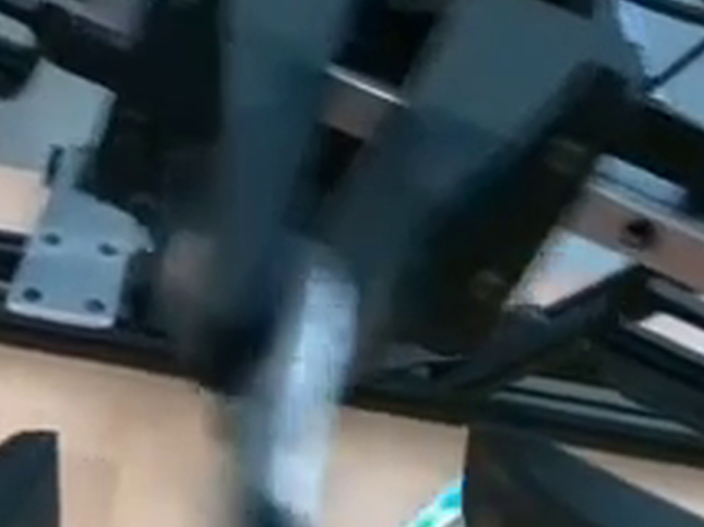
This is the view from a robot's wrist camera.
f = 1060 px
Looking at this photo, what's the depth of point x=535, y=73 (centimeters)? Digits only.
16.1
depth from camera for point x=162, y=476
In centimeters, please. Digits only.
44.5
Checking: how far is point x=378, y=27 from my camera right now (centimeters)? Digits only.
18.0
